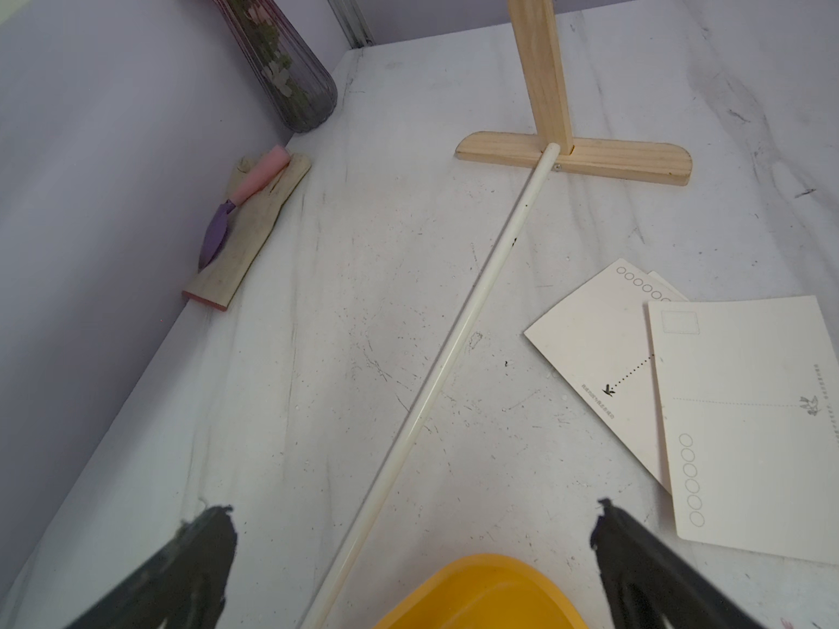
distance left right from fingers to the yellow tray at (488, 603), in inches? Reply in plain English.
The lateral move that lines the hand up with the yellow tray at (488, 603) is 1.7 inches to the right.

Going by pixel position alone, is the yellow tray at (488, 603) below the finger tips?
Yes.

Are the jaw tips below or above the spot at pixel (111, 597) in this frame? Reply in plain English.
The jaw tips appear above the spot at pixel (111, 597) in the frame.

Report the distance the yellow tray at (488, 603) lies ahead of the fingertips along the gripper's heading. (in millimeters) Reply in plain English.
The gripper's remaining advance to be level with the yellow tray at (488, 603) is 69 millimeters.

